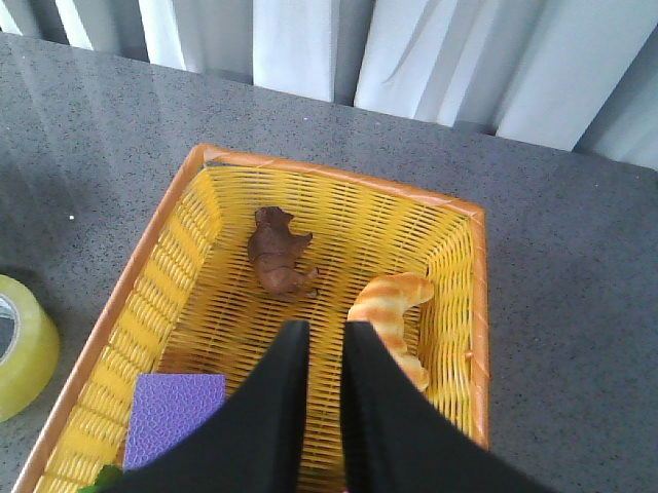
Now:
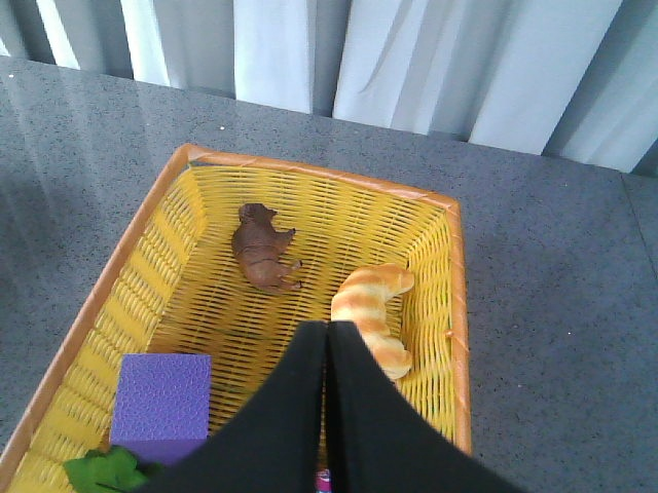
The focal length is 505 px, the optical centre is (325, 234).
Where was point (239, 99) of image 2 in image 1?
[256, 84]
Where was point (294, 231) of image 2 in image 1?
[311, 235]
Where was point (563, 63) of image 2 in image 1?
[604, 59]
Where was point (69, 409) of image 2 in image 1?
[84, 427]
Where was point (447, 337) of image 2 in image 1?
[467, 358]
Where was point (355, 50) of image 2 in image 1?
[380, 39]
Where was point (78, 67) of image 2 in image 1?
[91, 47]
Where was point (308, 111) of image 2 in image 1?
[329, 99]
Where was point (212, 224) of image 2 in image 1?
[227, 225]
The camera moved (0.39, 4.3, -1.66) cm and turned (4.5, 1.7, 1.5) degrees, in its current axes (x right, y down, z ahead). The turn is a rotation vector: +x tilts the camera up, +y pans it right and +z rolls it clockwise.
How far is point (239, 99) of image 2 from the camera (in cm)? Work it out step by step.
Same point in image 1: (256, 84)
Lens distortion: small
Without the rotation = (256, 84) rotated by (-4.5, -1.7, -1.5) degrees = (239, 128)
Shift in y = 128 - 99 = 29 px
Pixels from centre = 128 - 234 = -106 px
Depth = (focal length * move down - pixels from centre * move ahead) / shift = (505 * 4.3 - (-106) * (-1.66)) / 29 = (2171.5 - 175.96) / 29 = 1995.54 / 29 = 68.8 cm
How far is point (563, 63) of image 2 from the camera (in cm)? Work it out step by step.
Same point in image 1: (604, 59)
Lens distortion: small
Without the rotation = (604, 59) rotated by (-4.5, -1.7, -1.5) degrees = (574, 98)
Shift in y = 98 - 63 = 35 px
Pixels from centre = 98 - 234 = -136 px
Depth = (focal length * move down - pixels from centre * move ahead) / shift = (505 * 4.3 - (-136) * (-1.66)) / 35 = (2171.5 - 225.76) / 35 = 1945.74 / 35 = 55.6 cm
